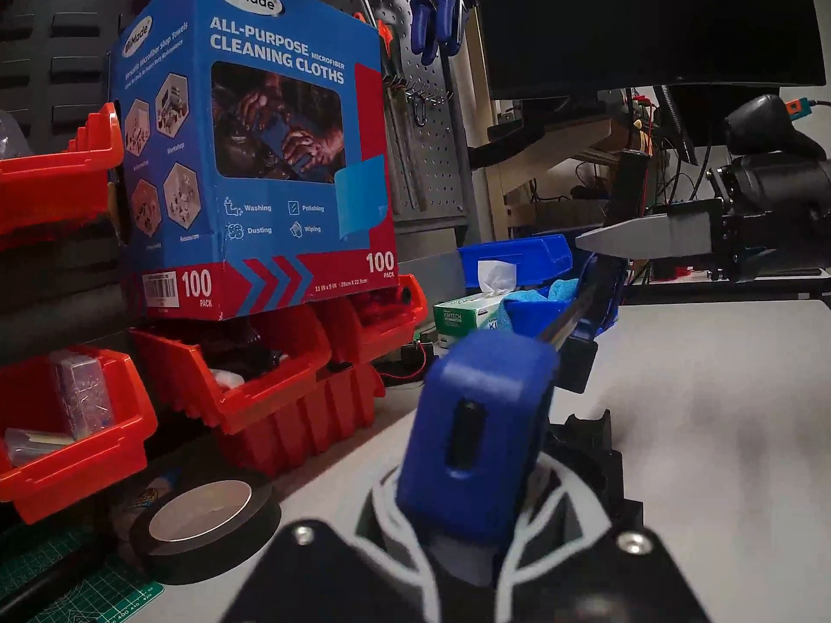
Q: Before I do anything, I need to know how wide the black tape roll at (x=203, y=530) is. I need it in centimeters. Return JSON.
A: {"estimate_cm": 10.1}
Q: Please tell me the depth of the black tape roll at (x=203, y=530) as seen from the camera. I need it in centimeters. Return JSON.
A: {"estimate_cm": 26.5}
